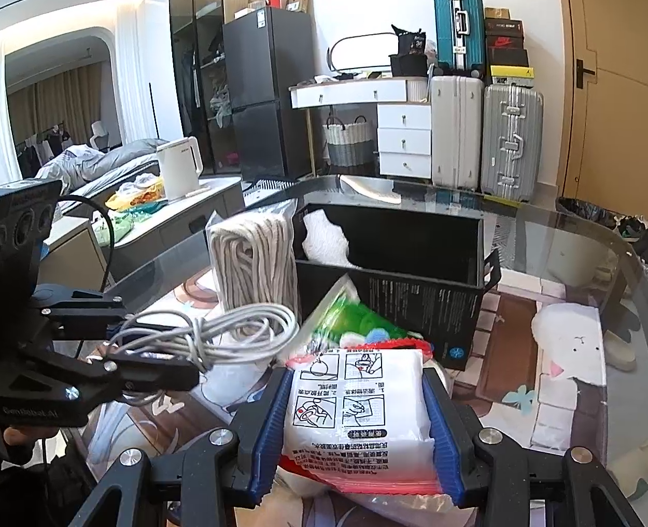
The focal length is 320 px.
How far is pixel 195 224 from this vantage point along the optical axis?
1048 mm

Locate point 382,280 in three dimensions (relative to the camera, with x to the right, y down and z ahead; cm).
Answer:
(3.7, 1.1, 20.0)

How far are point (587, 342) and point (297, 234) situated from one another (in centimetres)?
29.2

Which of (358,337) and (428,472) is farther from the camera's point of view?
(358,337)

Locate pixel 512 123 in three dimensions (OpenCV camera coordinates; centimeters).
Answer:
(100.4, -80.7, 140.4)

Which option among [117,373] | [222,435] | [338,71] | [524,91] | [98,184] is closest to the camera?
[222,435]

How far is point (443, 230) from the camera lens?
282 millimetres

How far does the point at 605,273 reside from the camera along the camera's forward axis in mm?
297

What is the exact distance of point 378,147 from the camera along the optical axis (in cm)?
213.5

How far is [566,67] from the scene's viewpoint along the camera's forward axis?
1347 millimetres

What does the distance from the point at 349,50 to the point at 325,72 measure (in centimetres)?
28.4

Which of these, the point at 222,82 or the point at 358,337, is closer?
the point at 358,337

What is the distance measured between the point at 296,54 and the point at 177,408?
2.545 m

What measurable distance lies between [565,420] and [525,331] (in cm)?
9.5

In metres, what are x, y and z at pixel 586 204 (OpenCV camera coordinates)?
(1.028, -0.274, 0.936)

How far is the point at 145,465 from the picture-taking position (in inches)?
2.45

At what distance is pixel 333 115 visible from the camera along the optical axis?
2.323 metres

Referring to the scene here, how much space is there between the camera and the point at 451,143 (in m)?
1.677

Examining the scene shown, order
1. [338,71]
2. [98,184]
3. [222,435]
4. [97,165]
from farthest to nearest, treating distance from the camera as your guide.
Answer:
[338,71]
[97,165]
[98,184]
[222,435]

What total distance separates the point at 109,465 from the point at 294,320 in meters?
0.181

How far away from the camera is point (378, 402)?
0.321ft

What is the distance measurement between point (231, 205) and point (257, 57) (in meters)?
1.526

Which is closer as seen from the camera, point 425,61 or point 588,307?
point 588,307
